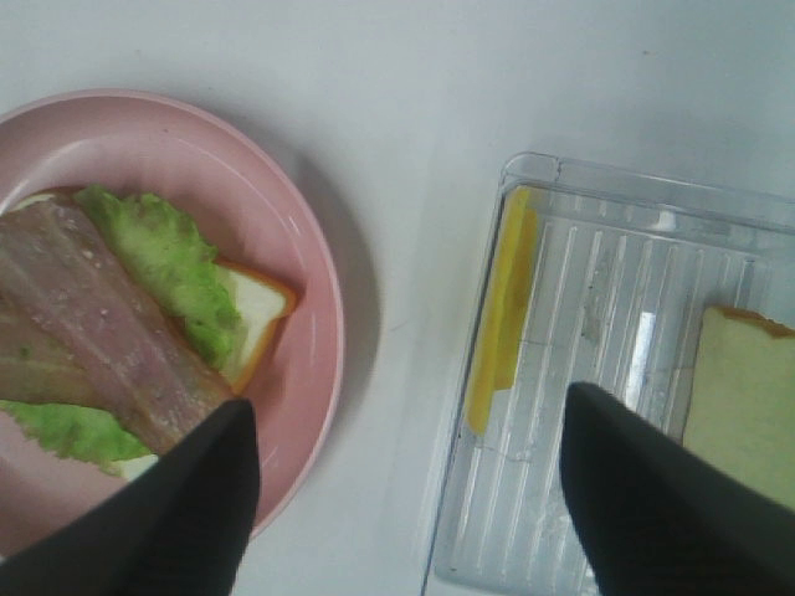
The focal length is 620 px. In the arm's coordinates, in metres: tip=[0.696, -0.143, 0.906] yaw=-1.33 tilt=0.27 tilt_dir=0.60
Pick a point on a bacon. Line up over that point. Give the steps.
Bacon: pixel (62, 276)
Where the gripper would land: (424, 304)
Offset right in the picture ~ -0.151 m
Offset up in the picture ~ 0.014 m
Picture right, in the arm's axes = (cos(yaw), sin(yaw)) = (cos(-1.33), sin(-1.33)) = (0.238, -0.971)
Picture up, in the arm's axes = (-sin(yaw), cos(yaw)) = (0.971, 0.238)
Move = offset right * picture right + offset up * picture up = -0.151 * (0.238, -0.971) + 0.014 * (0.971, 0.238) = (-0.022, 0.150) m
New position = tip + move = (0.696, -0.143) + (-0.022, 0.150) = (0.674, 0.007) m
Distance to move = sqrt((-0.022)**2 + 0.150**2) = 0.152 m
Lined up before the move (within 0.02 m)? 0.152 >= 0.02, so no
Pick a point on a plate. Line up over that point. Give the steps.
Plate: pixel (131, 142)
Where the gripper would land: (424, 304)
Offset right in the picture ~ -0.131 m
Offset up in the picture ~ 0.072 m
Picture right, in the arm's axes = (cos(yaw), sin(yaw)) = (cos(-1.33), sin(-1.33)) = (0.238, -0.971)
Picture up, in the arm's axes = (-sin(yaw), cos(yaw)) = (0.971, 0.238)
Move = offset right * picture right + offset up * picture up = -0.131 * (0.238, -0.971) + 0.072 * (0.971, 0.238) = (0.039, 0.144) m
New position = tip + move = (0.696, -0.143) + (0.039, 0.144) = (0.735, 0.001) m
Distance to move = sqrt(0.039**2 + 0.144**2) = 0.149 m
Lined up before the move (within 0.02 m)? 0.149 >= 0.02, so no
